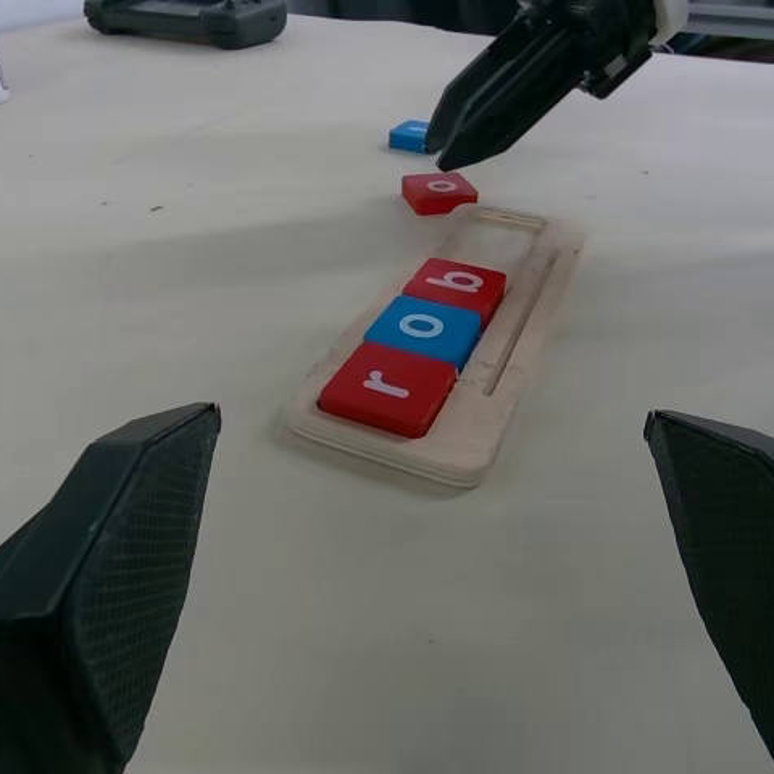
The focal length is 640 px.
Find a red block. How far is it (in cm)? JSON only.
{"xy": [387, 387], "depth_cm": 18.9}
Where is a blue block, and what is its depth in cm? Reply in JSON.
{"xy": [442, 331], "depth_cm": 21.3}
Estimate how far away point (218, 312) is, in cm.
24.5
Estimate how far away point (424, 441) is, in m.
0.182
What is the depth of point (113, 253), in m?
0.281
